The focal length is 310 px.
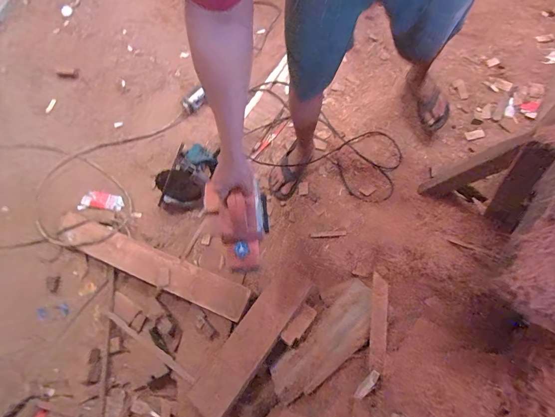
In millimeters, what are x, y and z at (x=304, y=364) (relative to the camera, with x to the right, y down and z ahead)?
(78, 456, 894)

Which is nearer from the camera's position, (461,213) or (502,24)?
(461,213)

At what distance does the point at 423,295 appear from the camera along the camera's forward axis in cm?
89.8

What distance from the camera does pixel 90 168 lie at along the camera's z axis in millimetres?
1297

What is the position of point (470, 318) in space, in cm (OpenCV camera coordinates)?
(49.9, 28.3, 78.9)

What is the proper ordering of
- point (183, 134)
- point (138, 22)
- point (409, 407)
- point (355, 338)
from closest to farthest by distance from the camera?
point (409, 407) → point (355, 338) → point (183, 134) → point (138, 22)

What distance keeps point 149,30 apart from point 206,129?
0.679m

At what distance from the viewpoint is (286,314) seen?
0.945 meters

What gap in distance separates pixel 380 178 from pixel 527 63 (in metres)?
1.040

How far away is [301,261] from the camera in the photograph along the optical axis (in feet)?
3.619

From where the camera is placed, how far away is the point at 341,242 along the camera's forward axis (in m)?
1.118

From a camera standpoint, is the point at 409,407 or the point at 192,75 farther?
the point at 192,75

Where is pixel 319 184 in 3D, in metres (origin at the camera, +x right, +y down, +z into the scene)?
(0.167, -0.095, 1.224)

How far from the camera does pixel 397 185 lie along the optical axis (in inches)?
47.96

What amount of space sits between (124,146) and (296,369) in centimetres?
113.7

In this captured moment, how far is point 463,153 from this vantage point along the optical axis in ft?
4.319

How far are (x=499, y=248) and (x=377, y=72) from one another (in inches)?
37.60

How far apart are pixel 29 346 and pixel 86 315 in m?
0.239

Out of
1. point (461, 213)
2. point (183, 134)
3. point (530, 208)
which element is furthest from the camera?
point (183, 134)

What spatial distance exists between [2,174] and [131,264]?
2.487 feet

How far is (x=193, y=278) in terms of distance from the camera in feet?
3.545

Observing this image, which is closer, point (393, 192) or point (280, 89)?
point (393, 192)

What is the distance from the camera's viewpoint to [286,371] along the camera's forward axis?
90.8cm
